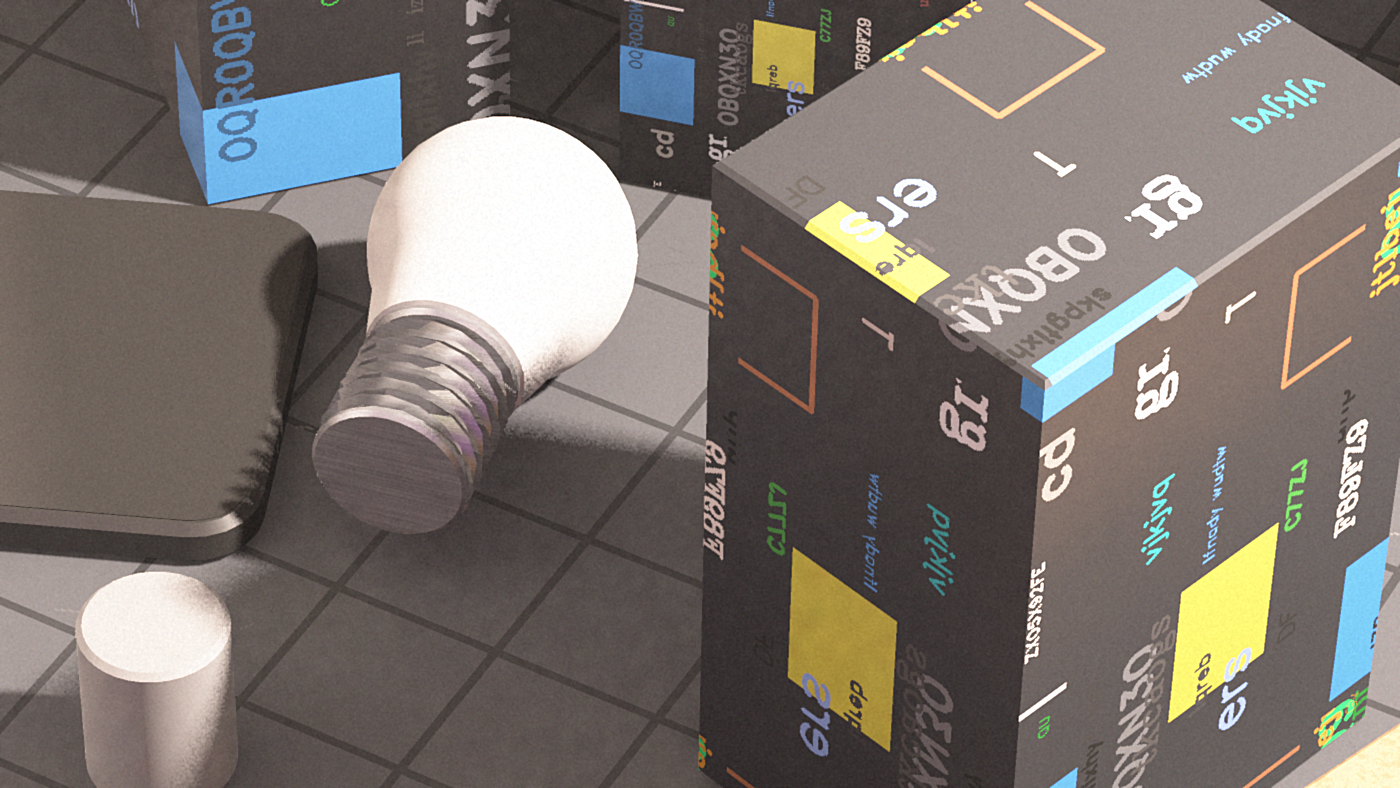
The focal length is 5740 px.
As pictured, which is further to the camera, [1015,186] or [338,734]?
[338,734]

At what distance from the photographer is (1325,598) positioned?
83.0 centimetres

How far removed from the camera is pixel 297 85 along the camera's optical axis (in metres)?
0.931

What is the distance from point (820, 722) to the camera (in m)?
0.819

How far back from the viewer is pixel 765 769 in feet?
2.744

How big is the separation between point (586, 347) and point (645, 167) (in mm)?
57

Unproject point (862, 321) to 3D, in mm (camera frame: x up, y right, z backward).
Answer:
(10, 22, -762)

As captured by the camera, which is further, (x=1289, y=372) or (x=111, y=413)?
(x=111, y=413)

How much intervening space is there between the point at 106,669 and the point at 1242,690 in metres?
0.163

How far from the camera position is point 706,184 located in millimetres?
943

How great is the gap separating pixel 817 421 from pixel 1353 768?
86 mm

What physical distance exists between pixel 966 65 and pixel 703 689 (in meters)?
0.109

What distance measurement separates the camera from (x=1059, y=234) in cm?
76.0

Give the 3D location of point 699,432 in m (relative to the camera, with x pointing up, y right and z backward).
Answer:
(-0.006, 0.000, -0.905)

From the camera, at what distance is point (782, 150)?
0.771m

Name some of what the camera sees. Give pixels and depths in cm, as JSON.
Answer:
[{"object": "bulb", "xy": [471, 312], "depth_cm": 87.5}]

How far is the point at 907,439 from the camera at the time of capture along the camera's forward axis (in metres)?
0.767

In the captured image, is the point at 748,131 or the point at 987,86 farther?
the point at 748,131
